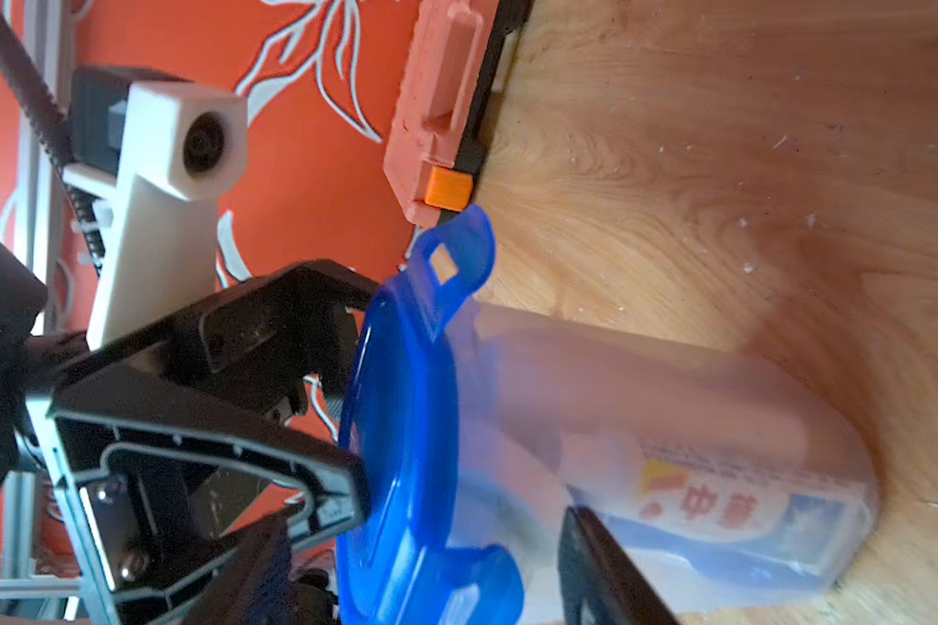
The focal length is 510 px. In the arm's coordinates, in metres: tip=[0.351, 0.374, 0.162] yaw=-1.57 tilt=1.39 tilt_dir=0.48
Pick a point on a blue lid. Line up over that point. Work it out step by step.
Blue lid: at (426, 595)
Going straight down, the gripper lands at: (929, 570)
Gap right in the image ~ -0.018 m
Gap up in the image ~ -0.008 m
Image right, in the arm's axes = (cos(yaw), sin(yaw)) = (cos(-1.57), sin(-1.57)) = (0.001, -1.000)
Image up, in the arm's axes = (-sin(yaw), cos(yaw)) = (1.000, 0.001)
Move = gap right * image right + gap up * image up = -0.018 * (0.001, -1.000) + (-0.008) * (1.000, 0.001) = (-0.008, 0.018) m
Target = tip + move = (0.351, 0.374) + (-0.008, 0.018) = (0.343, 0.392) m
Distance to move = sqrt((-0.008)**2 + 0.018**2) = 0.01970 m
Lined up before moving (within 0.02 m)? 0.01970 < 0.02, so yes
